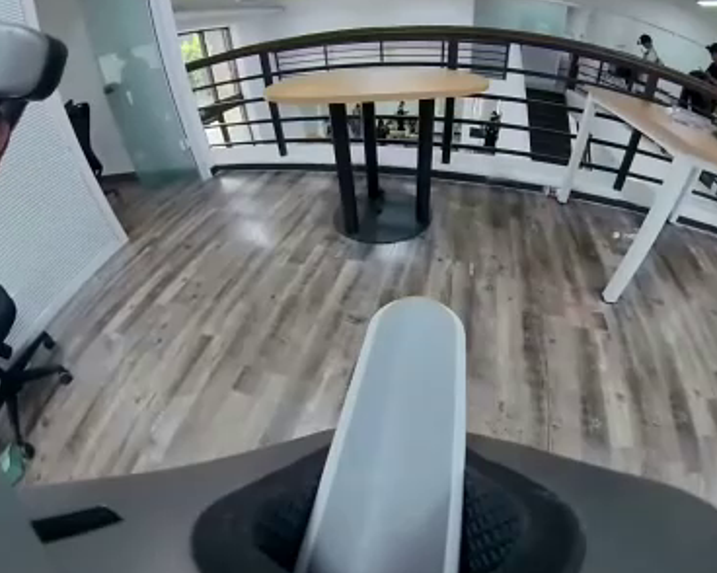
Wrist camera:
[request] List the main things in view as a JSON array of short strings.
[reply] ["round table", "white-legged table", "railing", "office chair", "wood-look floor", "glass panel", "people in the background"]
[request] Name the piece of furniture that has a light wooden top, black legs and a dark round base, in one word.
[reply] Table
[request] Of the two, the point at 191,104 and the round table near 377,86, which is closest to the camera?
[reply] The round table near 377,86.
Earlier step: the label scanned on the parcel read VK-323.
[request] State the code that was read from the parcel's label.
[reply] VK-323
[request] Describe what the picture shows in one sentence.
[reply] An upper-floor office area with a wood-look floor, seen past a pale rounded bar in the foreground, has tables standing near a dark curved railing.
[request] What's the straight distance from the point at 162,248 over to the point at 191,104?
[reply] 4 ft.
